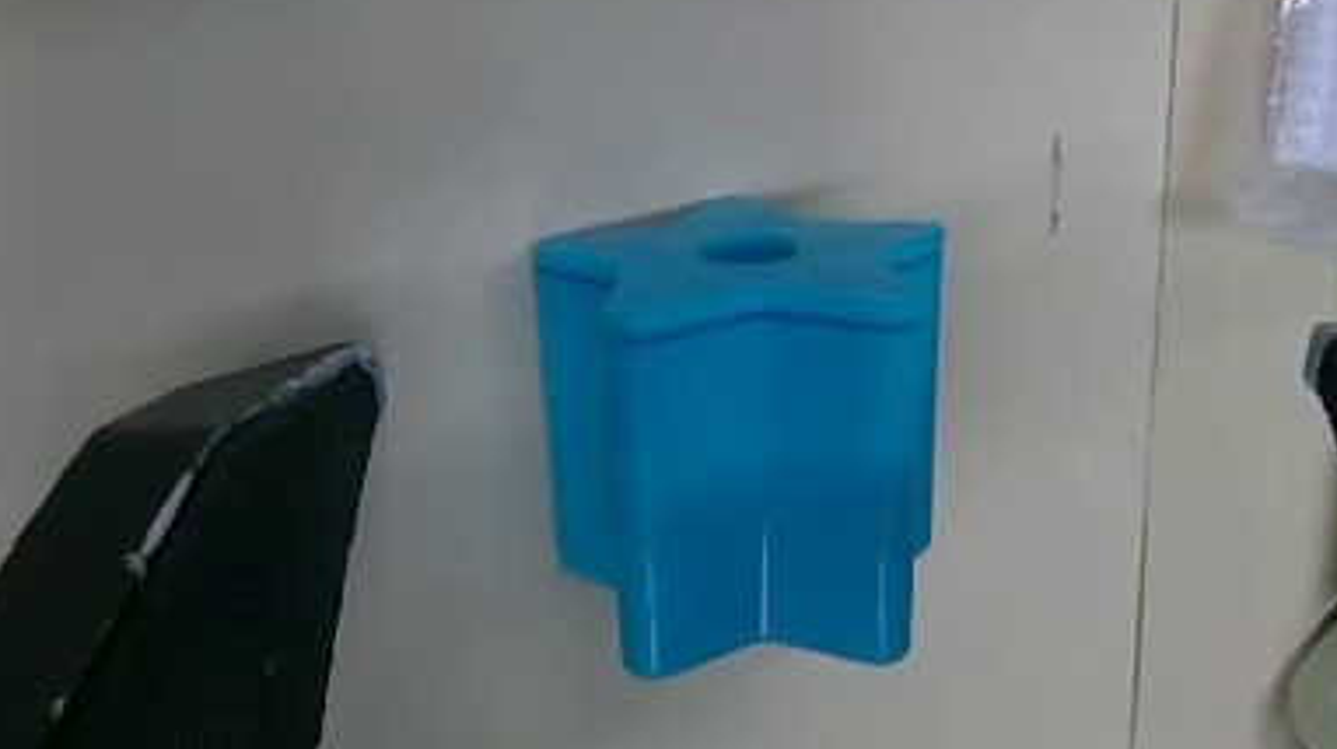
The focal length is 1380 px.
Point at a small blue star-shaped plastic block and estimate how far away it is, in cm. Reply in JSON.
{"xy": [750, 428], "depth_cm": 10.5}
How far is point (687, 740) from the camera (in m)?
0.136
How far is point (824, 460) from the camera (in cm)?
10.6
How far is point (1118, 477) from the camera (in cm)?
19.0
